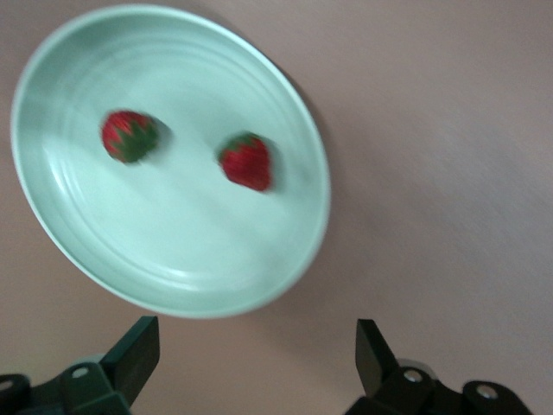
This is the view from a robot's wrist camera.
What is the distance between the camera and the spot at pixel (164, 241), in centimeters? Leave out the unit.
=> 25.0
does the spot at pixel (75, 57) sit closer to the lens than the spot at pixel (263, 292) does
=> Yes
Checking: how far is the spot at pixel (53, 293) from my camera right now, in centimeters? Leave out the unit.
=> 29.7
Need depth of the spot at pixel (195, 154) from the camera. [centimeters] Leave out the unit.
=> 21.9
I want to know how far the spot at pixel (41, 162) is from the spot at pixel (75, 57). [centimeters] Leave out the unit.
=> 7.5
